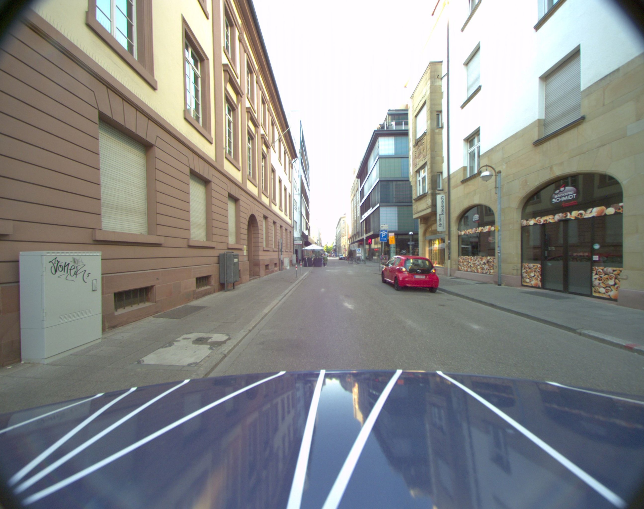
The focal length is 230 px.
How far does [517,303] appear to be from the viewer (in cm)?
696

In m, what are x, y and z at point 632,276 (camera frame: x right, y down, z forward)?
(7.27, 0.45, 5.31)

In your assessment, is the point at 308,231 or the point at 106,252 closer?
the point at 106,252

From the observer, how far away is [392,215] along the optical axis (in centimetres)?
2899

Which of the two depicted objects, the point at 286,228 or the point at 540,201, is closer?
the point at 540,201

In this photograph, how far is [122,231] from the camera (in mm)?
4845

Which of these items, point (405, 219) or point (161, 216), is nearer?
point (161, 216)

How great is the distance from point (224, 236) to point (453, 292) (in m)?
9.50

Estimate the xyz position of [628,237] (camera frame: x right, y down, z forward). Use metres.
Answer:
(7.23, -0.45, 5.36)

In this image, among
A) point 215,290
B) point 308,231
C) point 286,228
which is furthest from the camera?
point 308,231

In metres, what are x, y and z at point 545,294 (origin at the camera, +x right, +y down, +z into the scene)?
(7.49, 1.27, 7.60)

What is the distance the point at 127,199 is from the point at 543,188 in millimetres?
11884

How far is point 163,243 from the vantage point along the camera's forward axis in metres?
5.71

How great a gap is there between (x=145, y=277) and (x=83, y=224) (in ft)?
5.42

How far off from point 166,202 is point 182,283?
2.21 meters

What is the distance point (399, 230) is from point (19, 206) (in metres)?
29.6

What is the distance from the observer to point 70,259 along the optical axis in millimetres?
3648

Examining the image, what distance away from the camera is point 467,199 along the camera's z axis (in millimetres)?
11434

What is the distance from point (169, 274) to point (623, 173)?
37.7 feet

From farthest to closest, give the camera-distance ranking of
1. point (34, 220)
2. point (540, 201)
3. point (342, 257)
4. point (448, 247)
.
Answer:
point (342, 257), point (448, 247), point (540, 201), point (34, 220)

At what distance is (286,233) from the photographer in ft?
79.4

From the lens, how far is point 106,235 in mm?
4481

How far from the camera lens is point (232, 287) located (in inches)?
355
